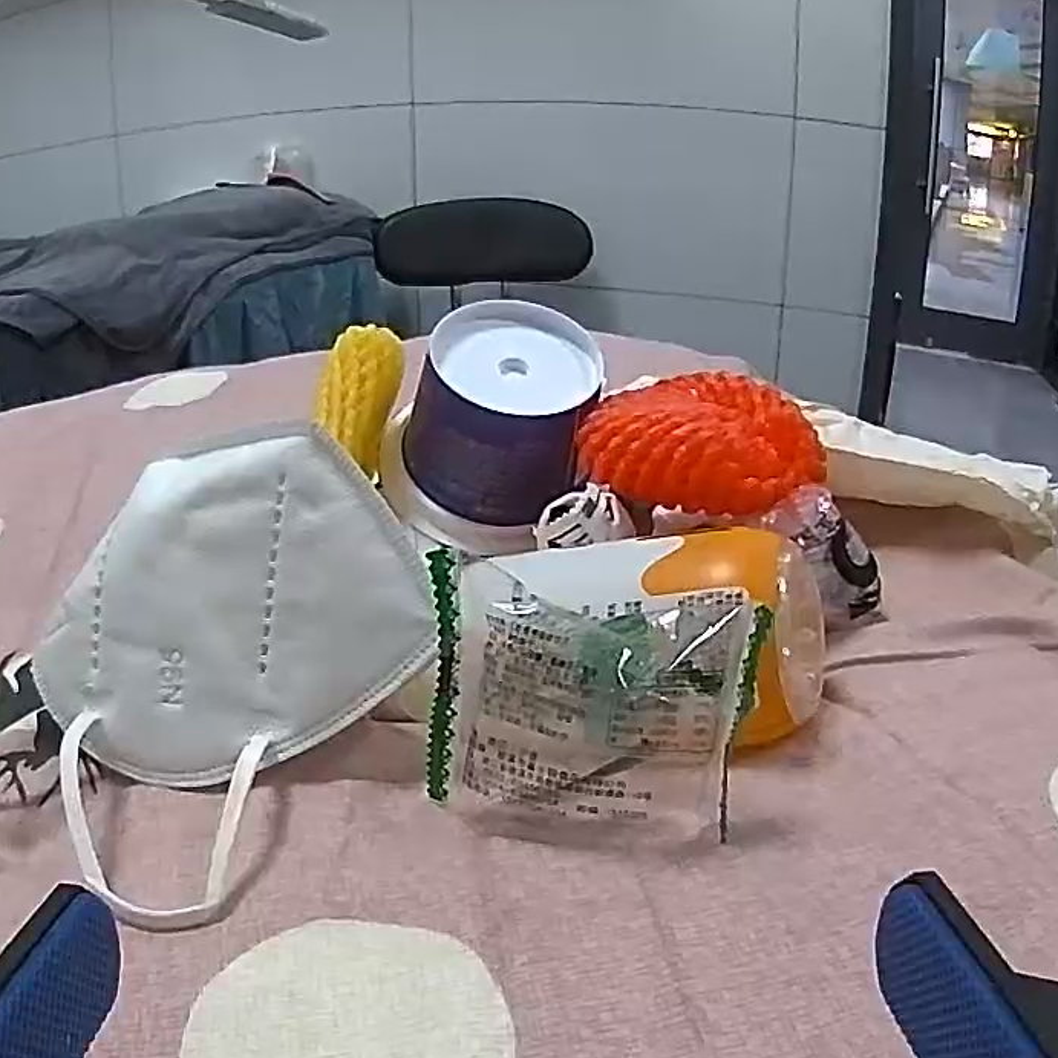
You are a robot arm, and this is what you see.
**which way does the purple tub at [499, 429] need to move to get to the orange bottle at [767, 620]? left or right?**
right

**Is the purple tub at [499, 429] too wide to grasp if the fingers open to 10 centimetres?**
nope

**is the purple tub at [499, 429] left or right of the cream bag at [942, 499] in this picture?**
left

**The mask at [233, 637] is the target. Which way does the orange bottle at [767, 620] have to move in the image to reach it, right or left?**
left

**For the purple tub at [499, 429] to reach the mask at [233, 637], which vertical direction in the image does it need to move?**
down

**Which vertical direction in the frame gets the orange bottle at [767, 620] over to the purple tub at [499, 429]?**
up

